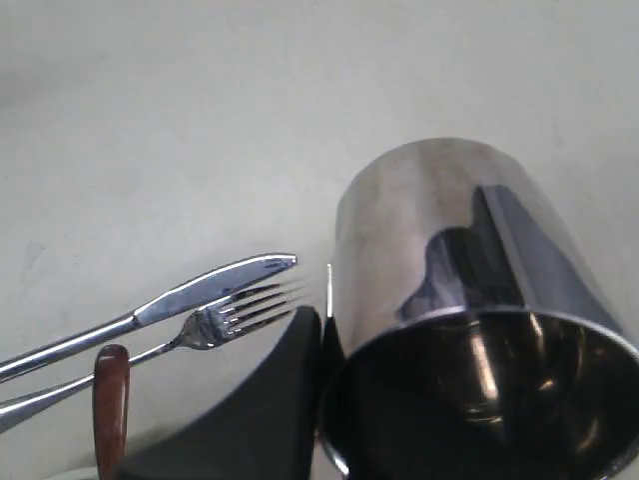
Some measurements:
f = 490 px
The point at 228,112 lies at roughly 315 millimetres from the camera.
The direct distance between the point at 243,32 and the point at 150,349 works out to 207 millimetres.
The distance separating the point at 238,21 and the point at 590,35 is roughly 236 millimetres.
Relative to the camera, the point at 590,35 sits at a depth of 336 millimetres.
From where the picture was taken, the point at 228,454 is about 58 millimetres away.
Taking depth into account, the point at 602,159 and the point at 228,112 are 248 millimetres apart.
